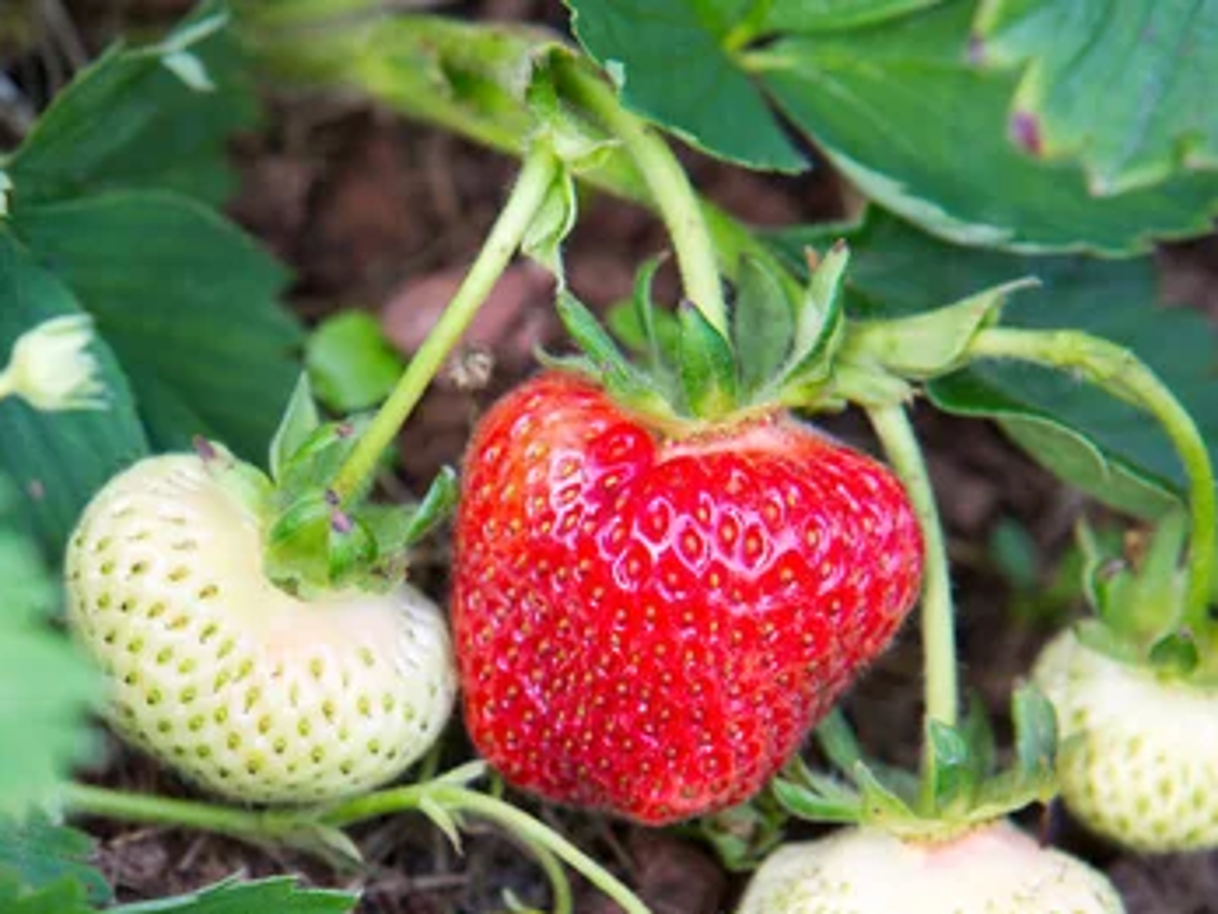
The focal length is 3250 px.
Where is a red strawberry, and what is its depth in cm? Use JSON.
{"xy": [666, 597], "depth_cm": 27.0}
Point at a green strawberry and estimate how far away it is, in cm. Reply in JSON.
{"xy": [246, 642], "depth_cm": 27.0}
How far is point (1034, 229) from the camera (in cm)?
29.9
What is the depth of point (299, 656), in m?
0.271
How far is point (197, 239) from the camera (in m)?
0.319
